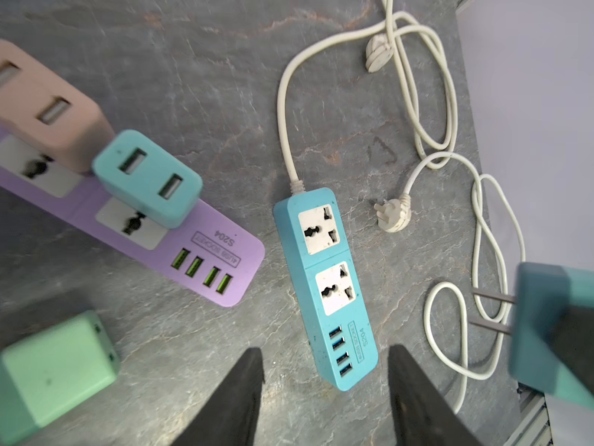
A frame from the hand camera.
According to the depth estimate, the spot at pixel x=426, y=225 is 32 centimeters from the camera.
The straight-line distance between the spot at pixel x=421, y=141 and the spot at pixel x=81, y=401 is 39 centimeters.
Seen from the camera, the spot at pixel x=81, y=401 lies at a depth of 15 centimeters.
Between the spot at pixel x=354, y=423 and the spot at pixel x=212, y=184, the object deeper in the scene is the spot at pixel x=354, y=423.
